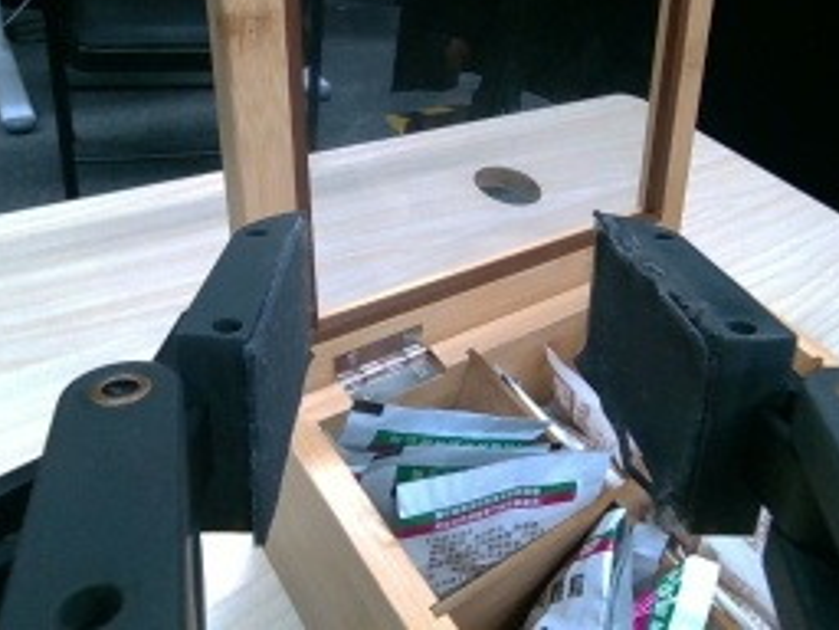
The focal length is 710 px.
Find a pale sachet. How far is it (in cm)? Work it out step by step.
Location: (476, 510)
Edges: (409, 549), (561, 453)
Size in the image = √((561 − 409)² + (549 − 453)²) = 180 px
True size ≈ 5.4 cm
Distance from the camera = focal length × true size / size in the image = 710 × 5.4 / 180 = 21.3 cm
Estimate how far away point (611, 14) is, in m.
0.282
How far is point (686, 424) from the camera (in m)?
0.077
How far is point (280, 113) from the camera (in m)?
0.203
